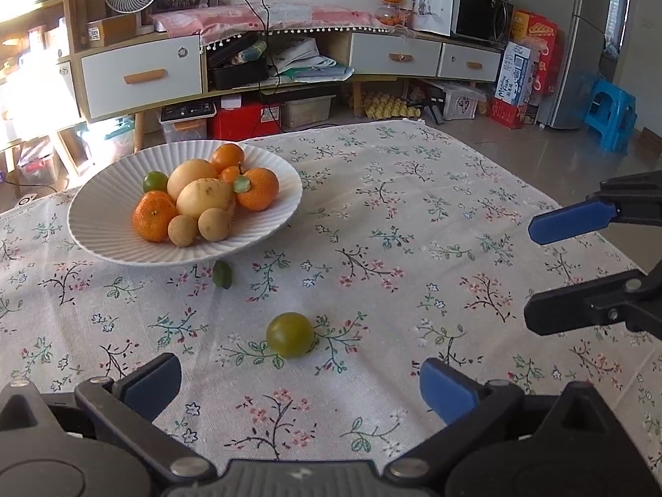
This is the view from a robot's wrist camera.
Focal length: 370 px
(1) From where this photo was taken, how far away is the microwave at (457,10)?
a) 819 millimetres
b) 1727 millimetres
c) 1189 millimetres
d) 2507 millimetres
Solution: c
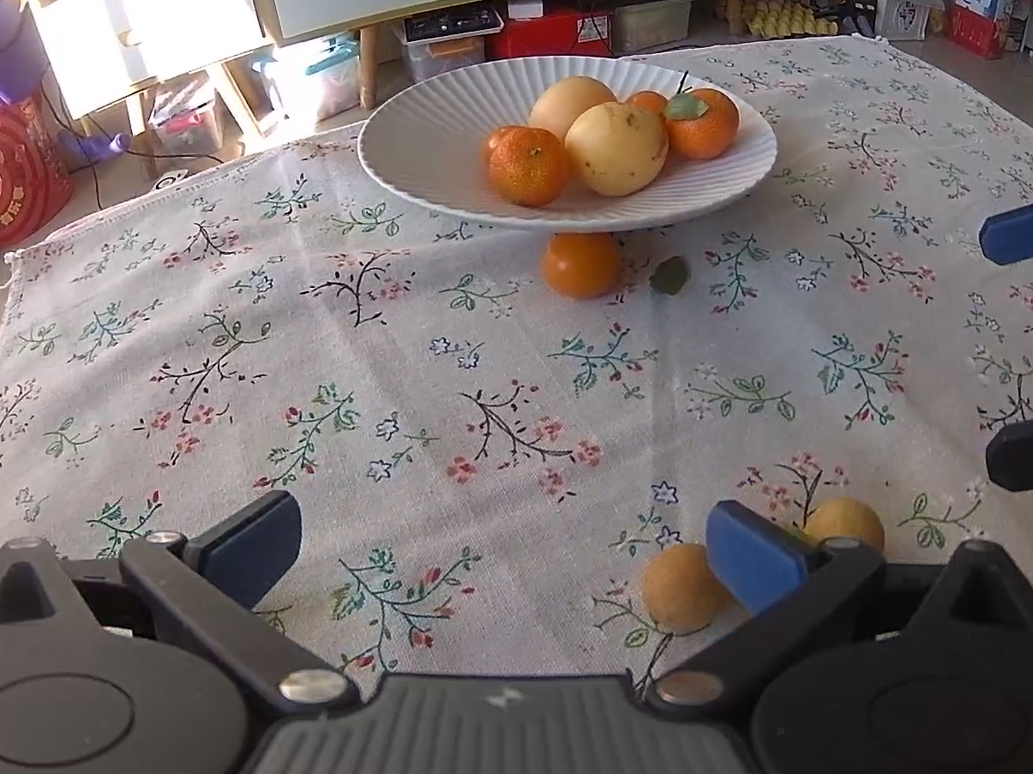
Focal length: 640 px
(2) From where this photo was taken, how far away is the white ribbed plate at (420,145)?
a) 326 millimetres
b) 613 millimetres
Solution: a
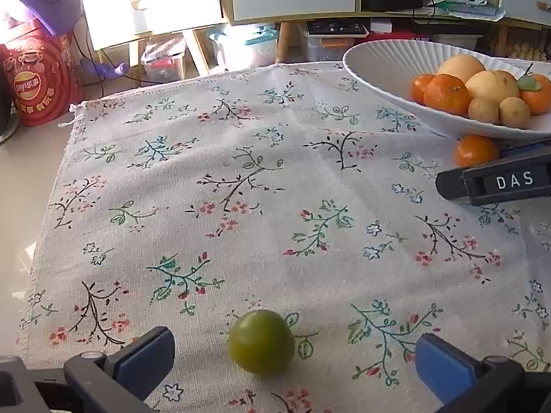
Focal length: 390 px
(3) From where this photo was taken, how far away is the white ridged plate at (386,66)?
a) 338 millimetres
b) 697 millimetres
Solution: a
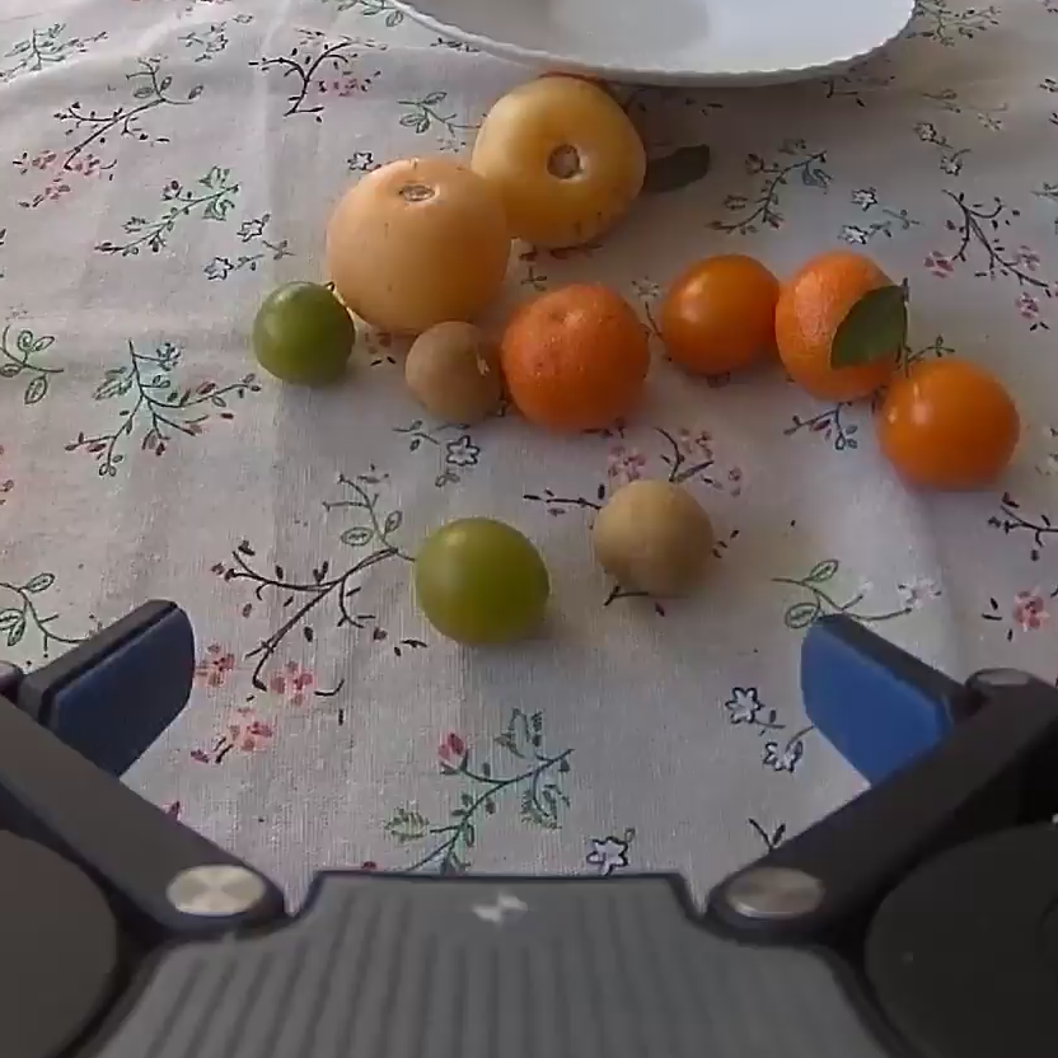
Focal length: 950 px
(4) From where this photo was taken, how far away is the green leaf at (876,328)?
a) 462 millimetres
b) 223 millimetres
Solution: b
